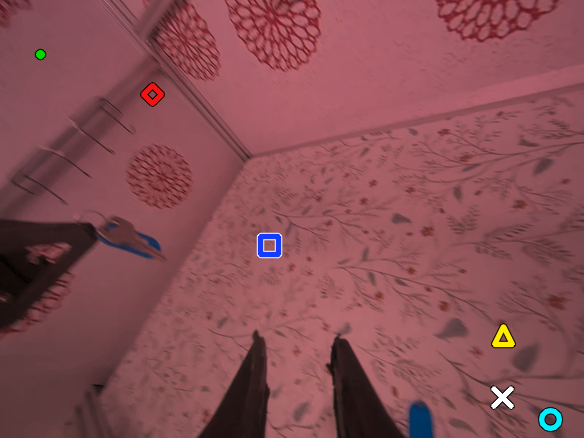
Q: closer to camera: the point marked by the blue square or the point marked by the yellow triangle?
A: point marked by the yellow triangle
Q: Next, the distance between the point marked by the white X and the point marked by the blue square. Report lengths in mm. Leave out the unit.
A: 409
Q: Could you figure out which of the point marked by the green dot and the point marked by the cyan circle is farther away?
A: point marked by the green dot
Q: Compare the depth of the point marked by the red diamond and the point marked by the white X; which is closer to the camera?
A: point marked by the white X
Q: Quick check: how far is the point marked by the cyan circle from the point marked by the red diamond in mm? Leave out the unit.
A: 923
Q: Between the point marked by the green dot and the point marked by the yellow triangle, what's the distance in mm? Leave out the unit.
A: 928
